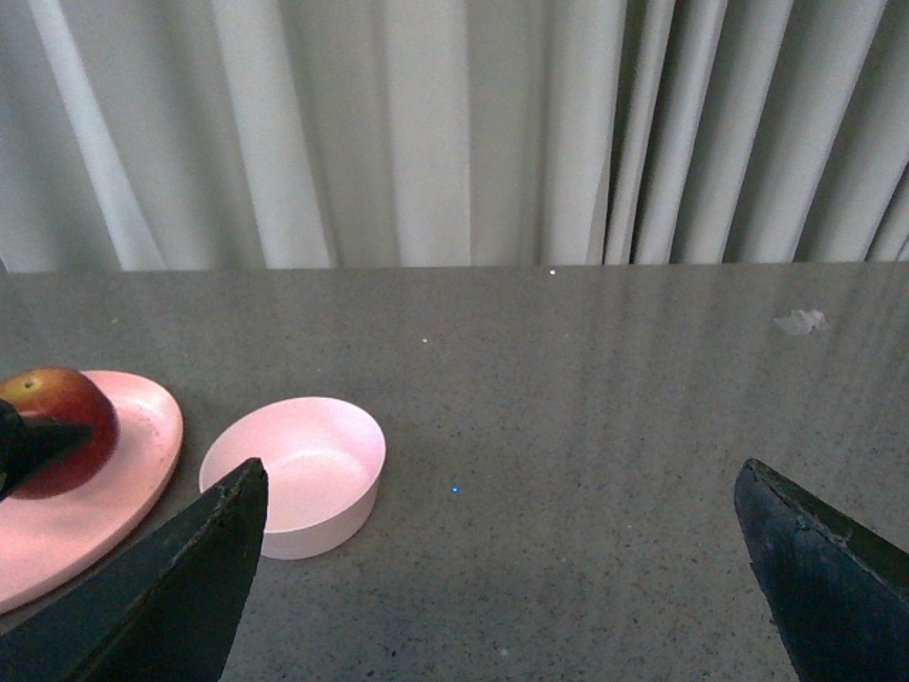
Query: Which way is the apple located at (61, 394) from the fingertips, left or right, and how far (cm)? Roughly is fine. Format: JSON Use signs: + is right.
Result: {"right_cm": -27}
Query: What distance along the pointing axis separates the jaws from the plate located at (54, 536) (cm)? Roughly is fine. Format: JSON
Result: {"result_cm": 18}
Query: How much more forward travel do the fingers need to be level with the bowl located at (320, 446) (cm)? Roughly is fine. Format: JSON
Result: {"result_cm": 26}
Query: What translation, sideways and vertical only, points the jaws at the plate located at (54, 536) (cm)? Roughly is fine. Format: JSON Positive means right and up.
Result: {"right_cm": -27, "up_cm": -22}
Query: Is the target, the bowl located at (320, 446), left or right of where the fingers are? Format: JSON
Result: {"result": "left"}
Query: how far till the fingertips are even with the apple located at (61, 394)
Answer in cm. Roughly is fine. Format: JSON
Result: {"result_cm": 23}
